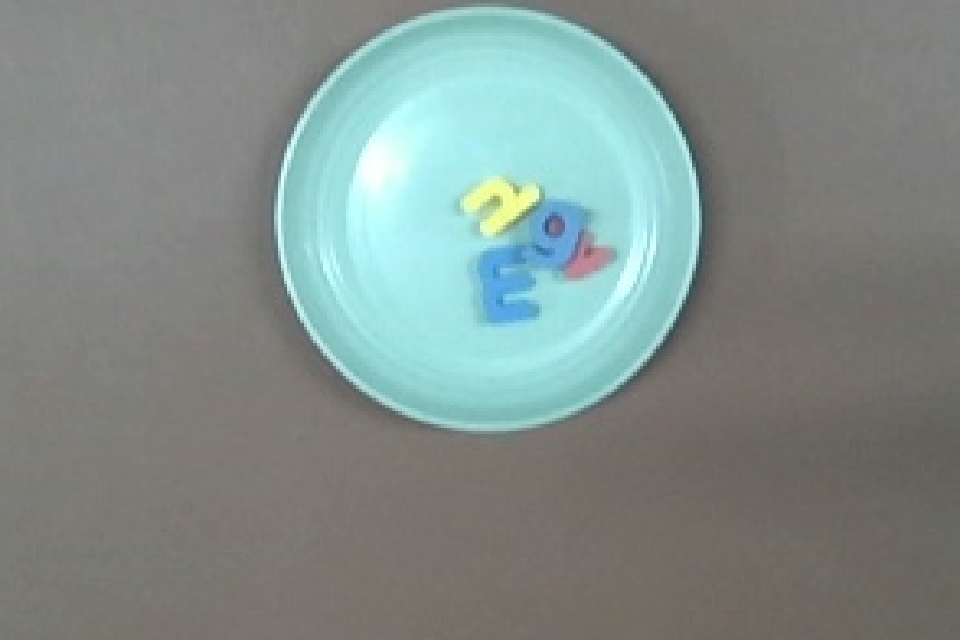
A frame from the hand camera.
The camera is separated from the mint-green plate at pixel (465, 96) by 616 mm.
From the image, the width of the mint-green plate at pixel (465, 96) is estimated at 201 mm.
